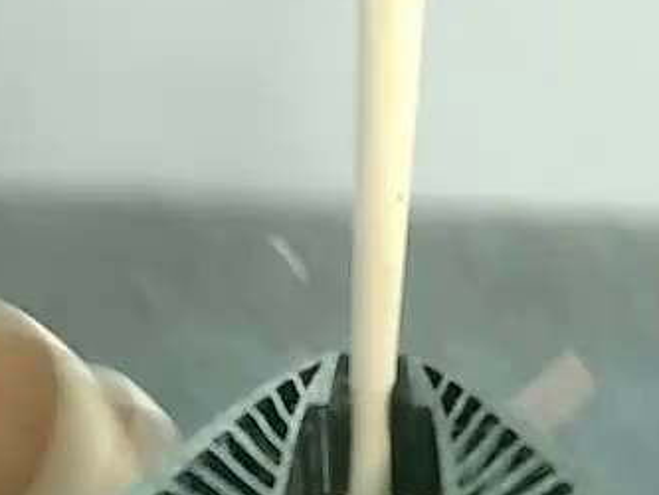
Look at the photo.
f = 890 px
Checking point column 246, row 125 against point column 622, row 48, the one with less depth is point column 622, row 48.
Along the camera's viewing axis, point column 167, row 305 is 45.3 centimeters out.
The Euclidean distance from point column 489, row 206 to point column 564, row 220 measures 4.1 centimeters.
Seen from the camera, point column 489, row 206 lies at a depth of 47.2 centimeters.
Relative to the camera, point column 564, row 220 sits at a depth of 45.7 centimeters.
Taking depth into account, point column 557, row 383 and point column 78, row 288 are 24.3 centimeters apart.
The vector from point column 246, row 125 to point column 622, row 48 has a length of 20.6 centimeters.
